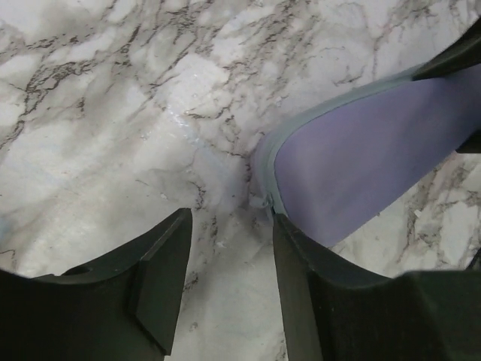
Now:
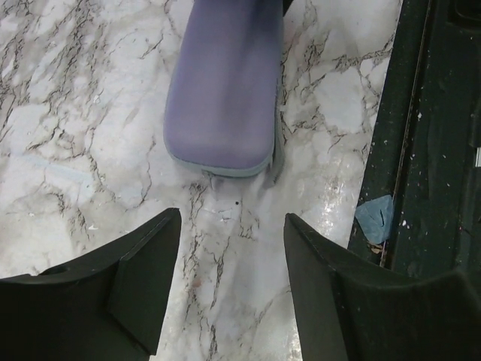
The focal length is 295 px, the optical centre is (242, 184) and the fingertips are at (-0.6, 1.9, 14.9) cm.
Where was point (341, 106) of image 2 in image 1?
[455, 236]
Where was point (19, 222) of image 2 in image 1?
[147, 199]
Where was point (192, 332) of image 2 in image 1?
out of view
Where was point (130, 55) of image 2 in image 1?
[327, 73]
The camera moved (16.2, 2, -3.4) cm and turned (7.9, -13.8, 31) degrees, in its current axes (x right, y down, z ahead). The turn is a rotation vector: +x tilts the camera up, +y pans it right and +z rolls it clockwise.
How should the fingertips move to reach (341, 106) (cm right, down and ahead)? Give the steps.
Same point in image 1: (455, 236)
Lens distortion: small
With the camera's turn undone = (455, 236) rotated by (-7.9, 13.8, -31) degrees = (596, 123)
Disparity in x = 596 − 341 = 255 px
Pixels from centre = 596 − 242 = 354 px
Depth = (focal length × move right − pixels from centre × move ahead) / disparity = (295 × 16.2 − 354 × (-3.4)) / 255 = (4779 − (-1203.6)) / 255 = 5982.6 / 255 = 23.5 cm
Right of the camera = (x − centre x) × depth / focal length = (341 − 242) × 23.5 / 295 = 7.9 cm
Down from the camera = (y − centre y) × depth / focal length = (106 − 184) × 23.5 / 295 = -6.2 cm
Offset = (right, down, depth) − fingertips = (7.9, -6.2, 23.5) − (-0.6, 1.9, 14.9) = (8.5, -8.1, 8.6) cm
Between the fingers? no
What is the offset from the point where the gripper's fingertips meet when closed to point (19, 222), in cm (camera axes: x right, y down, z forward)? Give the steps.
Same point in image 1: (147, 199)
Lens distortion: small
With the camera's turn undone = (147, 199) rotated by (-7.9, 13.8, -31) degrees = (248, 265)
Disparity in x = 248 − 19 = 229 px
Pixels from centre = 248 − 242 = 6 px
Depth = (focal length × move right − pixels from centre × move ahead) / disparity = (295 × 16.2 − 6 × (-3.4)) / 229 = (4779 − (-20.4)) / 229 = 4799.4 / 229 = 21.0 cm
Right of the camera ≈ -16.1 cm
Down from the camera ≈ 2.8 cm
Offset = (right, down, depth) − fingertips = (-16.1, 2.8, 21.0) − (-0.6, 1.9, 14.9) = (-15.5, 0.9, 6.1) cm
Between the fingers? no
